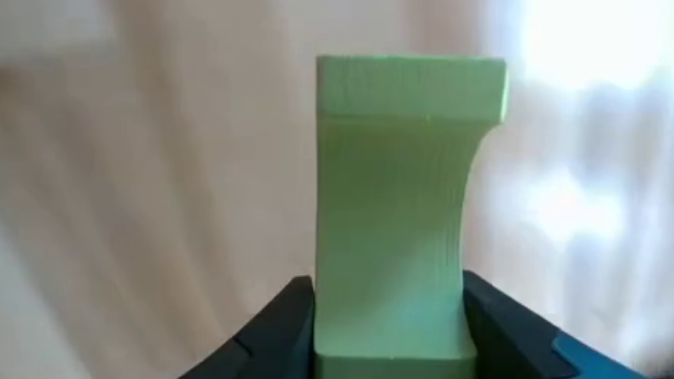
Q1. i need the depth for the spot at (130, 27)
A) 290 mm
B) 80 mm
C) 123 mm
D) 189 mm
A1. C) 123 mm

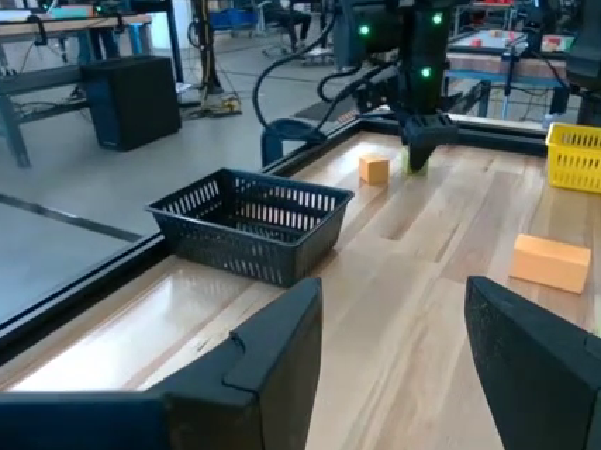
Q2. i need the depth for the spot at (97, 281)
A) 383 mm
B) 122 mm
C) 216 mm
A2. A) 383 mm

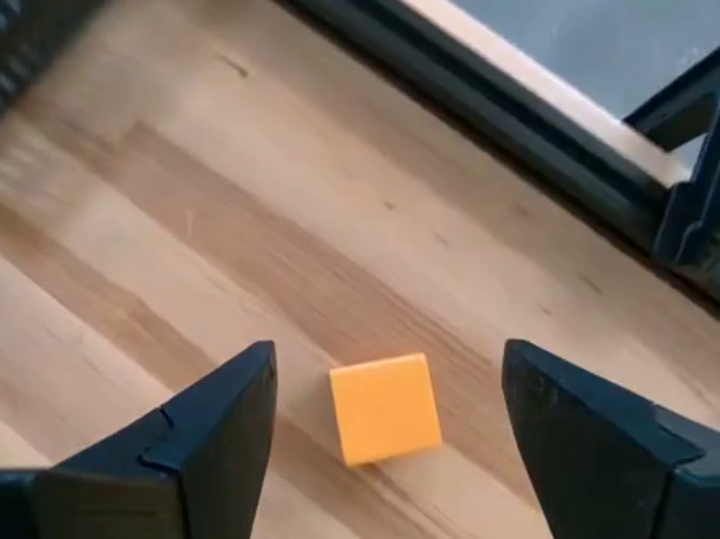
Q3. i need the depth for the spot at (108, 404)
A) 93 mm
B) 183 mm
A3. B) 183 mm

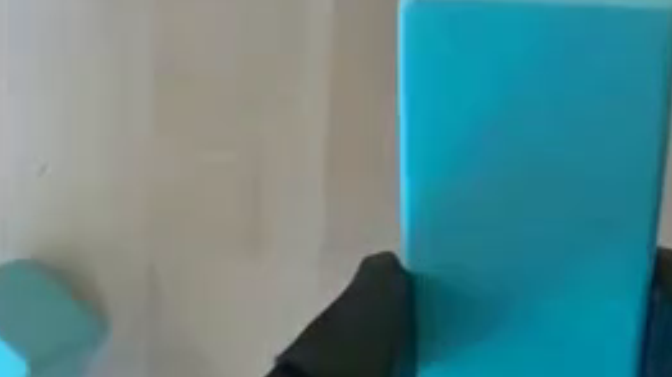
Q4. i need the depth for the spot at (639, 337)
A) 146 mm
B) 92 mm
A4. B) 92 mm

